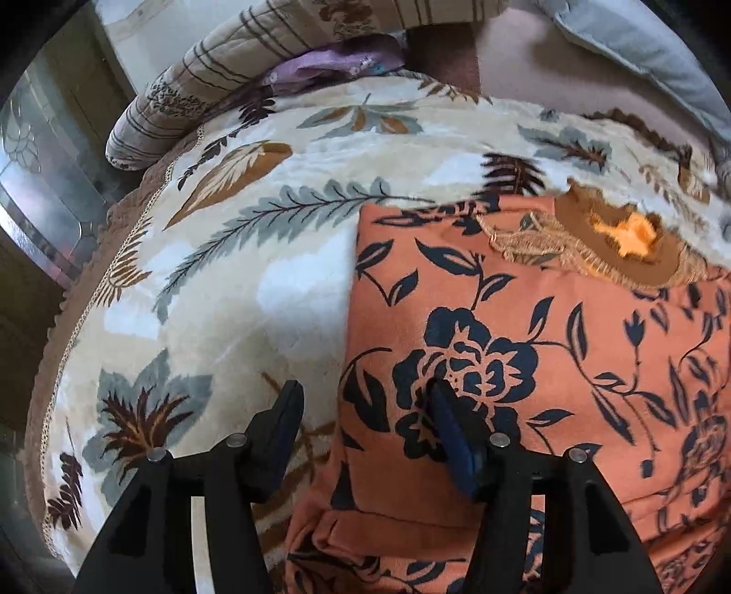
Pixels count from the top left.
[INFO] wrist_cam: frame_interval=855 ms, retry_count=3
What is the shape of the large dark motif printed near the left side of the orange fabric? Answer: A blossoming flower
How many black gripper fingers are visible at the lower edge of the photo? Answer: Two
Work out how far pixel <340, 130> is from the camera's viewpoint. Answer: 27.7 centimetres.
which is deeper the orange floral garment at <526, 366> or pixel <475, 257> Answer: Pixel <475, 257>.
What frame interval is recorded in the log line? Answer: The recorded frame interval is 855 ms.
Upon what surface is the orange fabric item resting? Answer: A leaf-patterned cloth cover
